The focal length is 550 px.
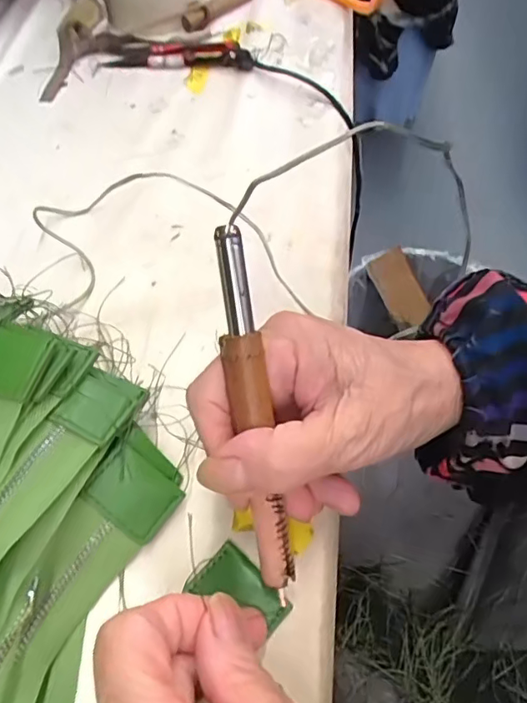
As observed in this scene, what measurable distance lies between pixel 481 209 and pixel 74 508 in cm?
143.2

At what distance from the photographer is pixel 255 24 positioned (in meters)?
0.396

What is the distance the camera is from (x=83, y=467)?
0.662 feet

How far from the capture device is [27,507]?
0.607 feet

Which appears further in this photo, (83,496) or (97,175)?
(97,175)

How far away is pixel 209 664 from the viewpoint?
158mm

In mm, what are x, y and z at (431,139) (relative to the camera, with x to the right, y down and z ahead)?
(353, -445, 1151)

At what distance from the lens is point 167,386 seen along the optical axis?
0.852 ft

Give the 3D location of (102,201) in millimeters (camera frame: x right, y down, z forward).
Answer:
(-94, -87, 319)

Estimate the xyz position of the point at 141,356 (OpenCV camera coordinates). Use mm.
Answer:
(-60, 2, 268)

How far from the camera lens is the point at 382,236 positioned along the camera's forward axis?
1430 mm

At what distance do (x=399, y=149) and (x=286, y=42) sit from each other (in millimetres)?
809

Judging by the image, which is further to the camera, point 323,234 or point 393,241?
point 393,241

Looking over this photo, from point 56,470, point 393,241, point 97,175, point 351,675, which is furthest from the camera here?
point 393,241

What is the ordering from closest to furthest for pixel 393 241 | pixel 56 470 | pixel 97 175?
pixel 56 470 < pixel 97 175 < pixel 393 241

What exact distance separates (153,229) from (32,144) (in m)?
0.121

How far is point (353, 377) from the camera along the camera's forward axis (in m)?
0.191

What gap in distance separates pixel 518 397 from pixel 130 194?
9.31 inches

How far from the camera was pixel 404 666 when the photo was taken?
29.9 cm

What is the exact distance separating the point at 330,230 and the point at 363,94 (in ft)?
2.835

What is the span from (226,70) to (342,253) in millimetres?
170

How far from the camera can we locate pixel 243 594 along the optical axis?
0.208 m

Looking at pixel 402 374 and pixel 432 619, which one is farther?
pixel 432 619
